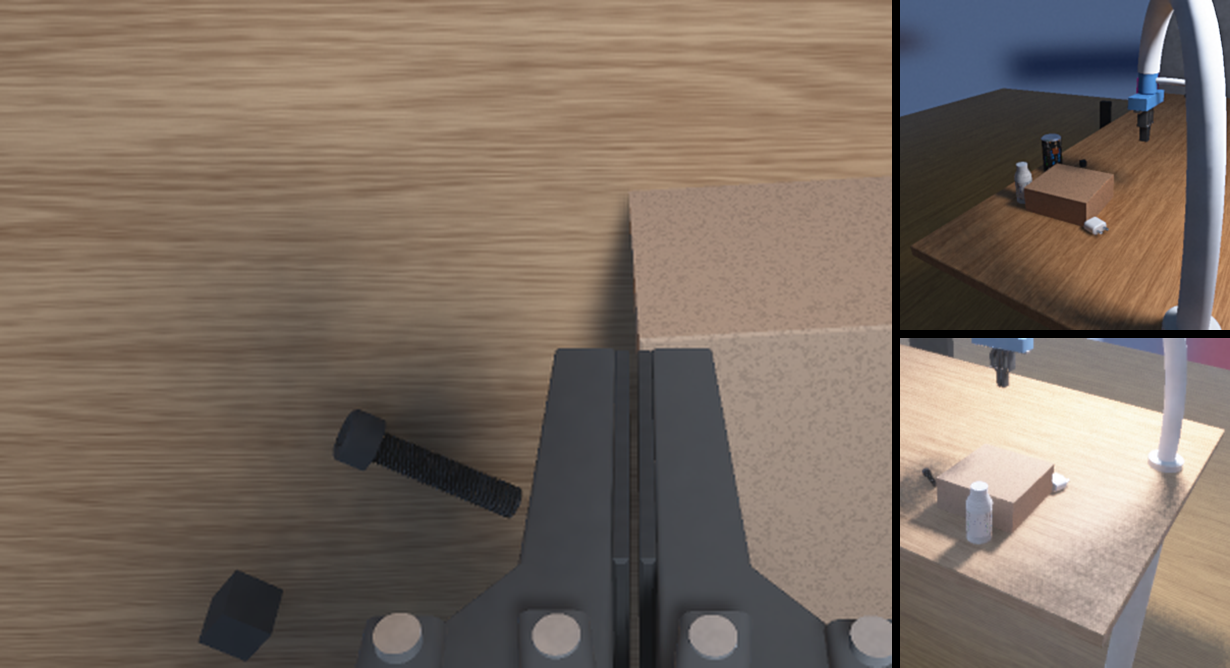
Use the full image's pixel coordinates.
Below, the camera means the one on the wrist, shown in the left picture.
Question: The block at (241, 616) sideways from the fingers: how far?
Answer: left 143 millimeters

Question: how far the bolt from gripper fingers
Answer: 259 millimeters

